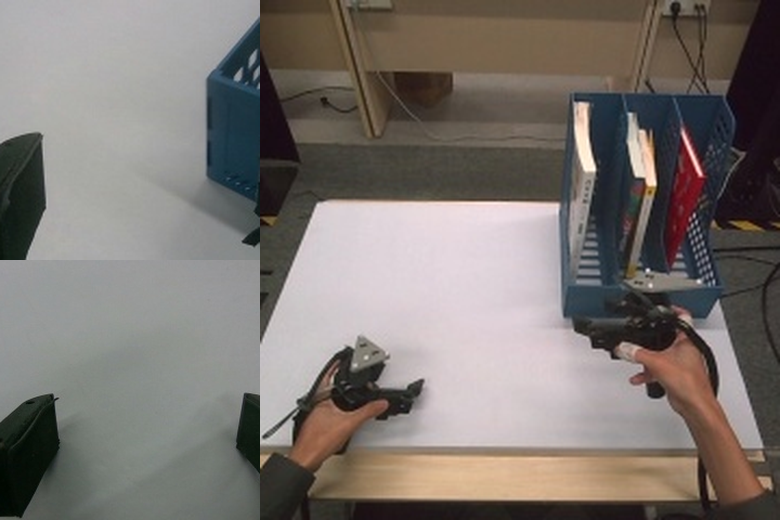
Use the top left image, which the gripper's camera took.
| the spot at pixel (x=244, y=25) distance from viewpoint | 331 mm |
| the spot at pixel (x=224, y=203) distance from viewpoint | 224 mm |
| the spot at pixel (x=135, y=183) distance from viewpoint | 244 mm |
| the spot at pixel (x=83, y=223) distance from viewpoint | 233 mm |
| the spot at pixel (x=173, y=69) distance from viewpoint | 308 mm |
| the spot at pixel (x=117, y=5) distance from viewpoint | 385 mm |
